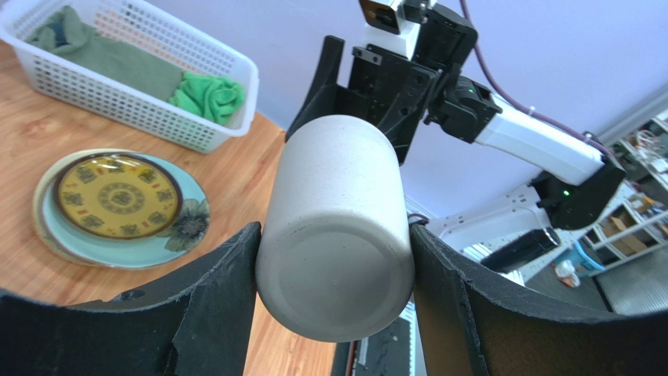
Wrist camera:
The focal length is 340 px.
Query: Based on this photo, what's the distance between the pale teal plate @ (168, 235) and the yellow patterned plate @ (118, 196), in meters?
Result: Roughly 0.087 m
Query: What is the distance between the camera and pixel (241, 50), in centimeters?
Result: Roughly 80.5 cm
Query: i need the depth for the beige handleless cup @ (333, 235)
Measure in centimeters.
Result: Roughly 12.8 cm
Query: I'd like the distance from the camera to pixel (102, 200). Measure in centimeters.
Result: Roughly 45.0 cm
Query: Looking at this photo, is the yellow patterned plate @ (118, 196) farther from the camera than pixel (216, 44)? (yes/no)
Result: No
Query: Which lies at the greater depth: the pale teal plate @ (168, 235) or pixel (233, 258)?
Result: The pale teal plate @ (168, 235)
